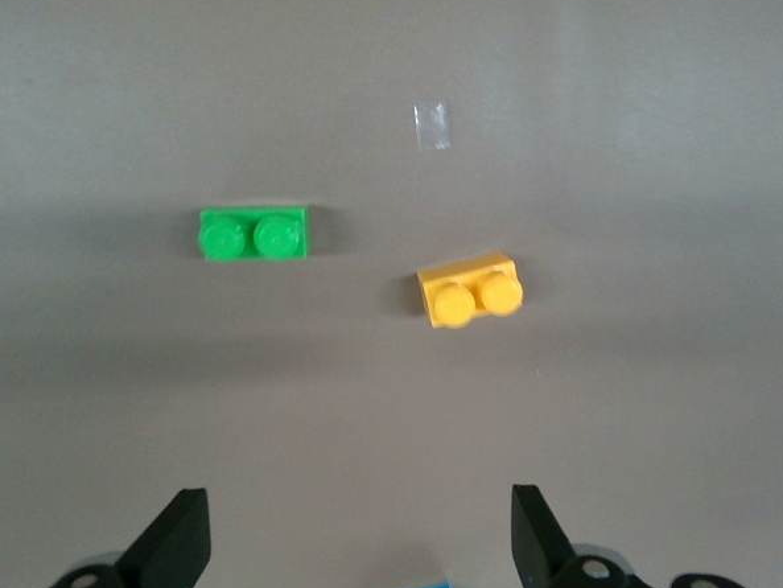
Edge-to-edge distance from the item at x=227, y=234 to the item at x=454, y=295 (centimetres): 7.5 centimetres
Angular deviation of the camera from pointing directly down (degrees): 15°
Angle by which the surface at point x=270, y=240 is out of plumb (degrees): 88°
